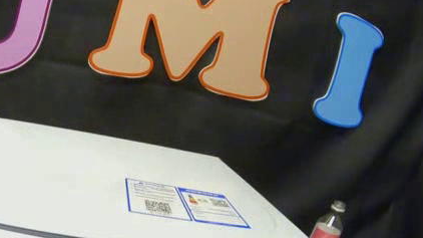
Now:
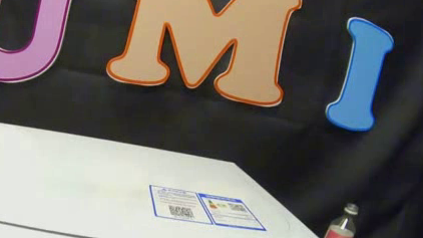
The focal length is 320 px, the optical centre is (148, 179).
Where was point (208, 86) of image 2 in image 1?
[193, 79]
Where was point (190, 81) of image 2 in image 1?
[174, 74]
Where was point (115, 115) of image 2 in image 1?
[96, 108]
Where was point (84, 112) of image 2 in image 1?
[65, 105]
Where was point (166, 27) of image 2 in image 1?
[151, 19]
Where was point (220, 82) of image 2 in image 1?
[204, 75]
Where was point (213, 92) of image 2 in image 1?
[197, 86]
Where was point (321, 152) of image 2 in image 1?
[307, 147]
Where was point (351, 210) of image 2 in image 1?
[338, 207]
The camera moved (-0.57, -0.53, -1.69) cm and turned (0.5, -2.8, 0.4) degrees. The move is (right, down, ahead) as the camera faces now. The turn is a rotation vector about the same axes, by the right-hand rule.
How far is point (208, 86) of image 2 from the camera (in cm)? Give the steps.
Match in image 1: (193, 79)
Lens distortion: too large to triangulate
Depth by eye ≈ 58.4 cm
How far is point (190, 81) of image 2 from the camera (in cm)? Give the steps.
Match in image 1: (174, 74)
Lens distortion: too large to triangulate
Depth by eye ≈ 57.8 cm
